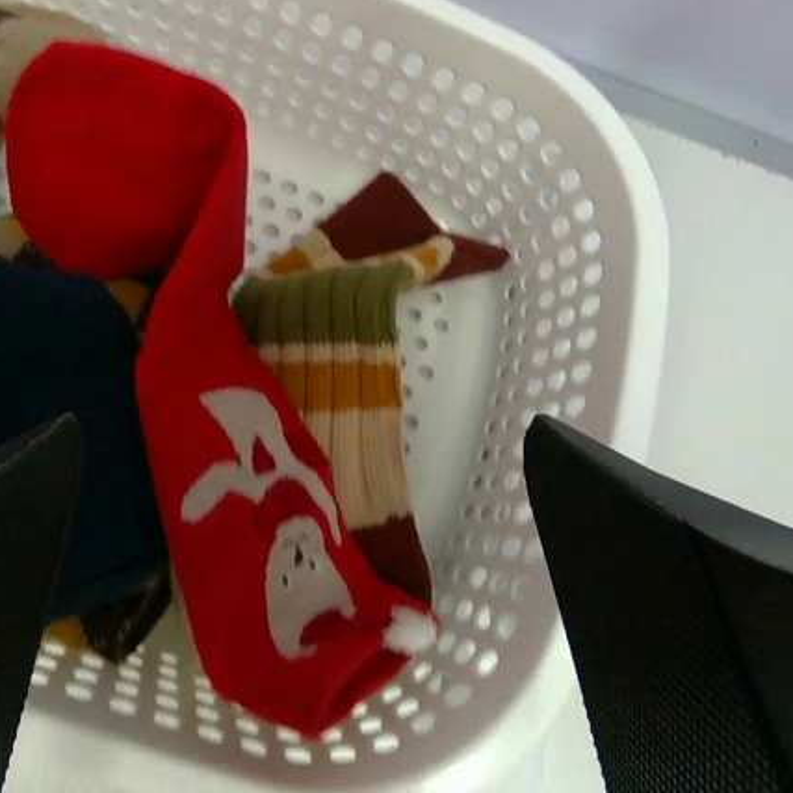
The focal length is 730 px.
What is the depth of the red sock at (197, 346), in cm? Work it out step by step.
Physical size ≈ 18.6 cm
Endpoints: (84, 46), (339, 722)
Size in the image = √((339 − 84)² + (722 − 46)²) = 722 px
Distance from the camera = focal length × physical size ÷ size in the image = 730 × 18.6 ÷ 722 = 18.8 cm
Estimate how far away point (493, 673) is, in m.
0.191
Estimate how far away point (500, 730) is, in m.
0.176
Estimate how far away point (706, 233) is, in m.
0.336
